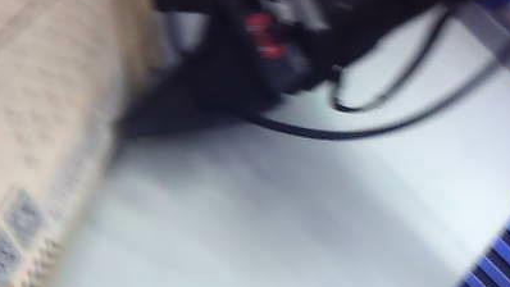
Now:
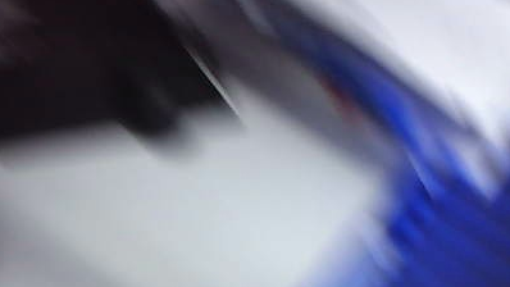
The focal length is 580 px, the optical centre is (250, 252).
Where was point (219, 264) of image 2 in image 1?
[398, 186]
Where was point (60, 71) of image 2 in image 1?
out of view
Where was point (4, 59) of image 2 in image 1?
out of view
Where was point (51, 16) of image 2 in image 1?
out of view
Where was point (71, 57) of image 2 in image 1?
out of view
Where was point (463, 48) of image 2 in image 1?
out of view
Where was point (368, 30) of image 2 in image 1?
out of view
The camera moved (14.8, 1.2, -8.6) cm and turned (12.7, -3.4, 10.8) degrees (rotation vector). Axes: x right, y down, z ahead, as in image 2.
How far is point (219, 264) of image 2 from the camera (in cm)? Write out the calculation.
In image 1: (398, 186)
Lens distortion: small
Corrected for the turn = (398, 186) rotated by (-12.7, 3.4, -10.8) degrees = (431, 284)
Disparity in x = 431 - 219 = 212 px
Pixels from centre = 431 - 250 = 181 px
Depth = (focal length * move right - pixels from centre * move ahead) / disparity = (580 * 14.8 - 181 * (-8.6)) / 212 = (8584 - (-1556.6)) / 212 = 10140.6 / 212 = 47.8 cm
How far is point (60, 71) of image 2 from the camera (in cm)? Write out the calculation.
In image 1: out of view, so can't triangulate
Depth by eye: about 59.3 cm
